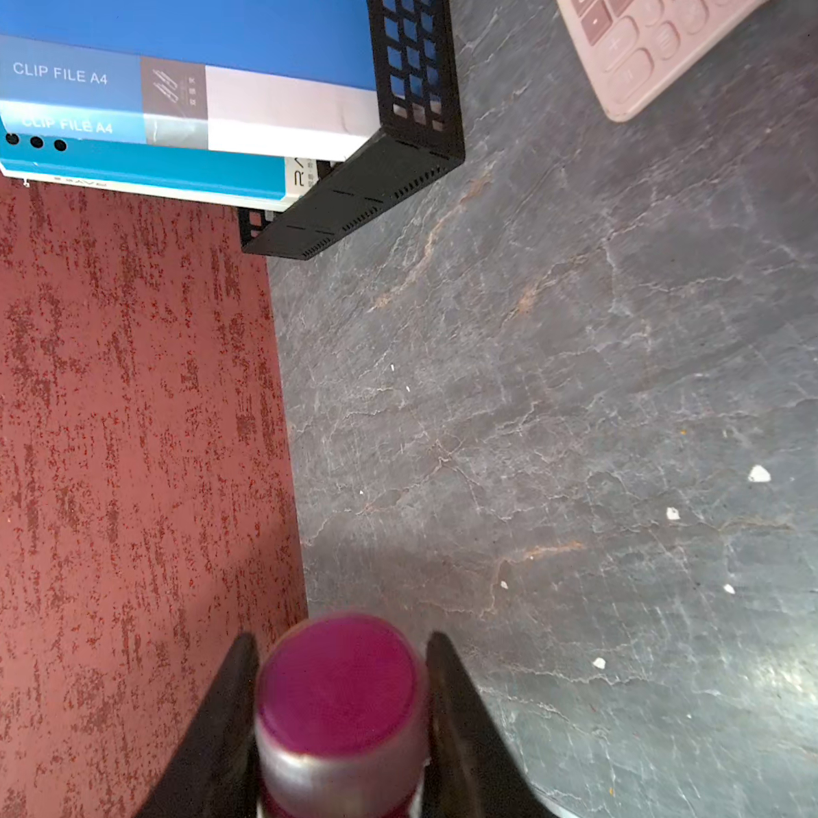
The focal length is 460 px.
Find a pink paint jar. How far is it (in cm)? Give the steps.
Pixel: (342, 678)
Endpoints: (255, 717), (426, 717)
Span in pixels = 426 - 255 = 171 px
Real span ~ 2.9 cm
Depth = focal length * real span / span in pixels = 460 * 2.9 / 171 = 7.8 cm
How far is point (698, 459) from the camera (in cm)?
26.5
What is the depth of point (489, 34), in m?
0.35
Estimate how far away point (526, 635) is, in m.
0.36
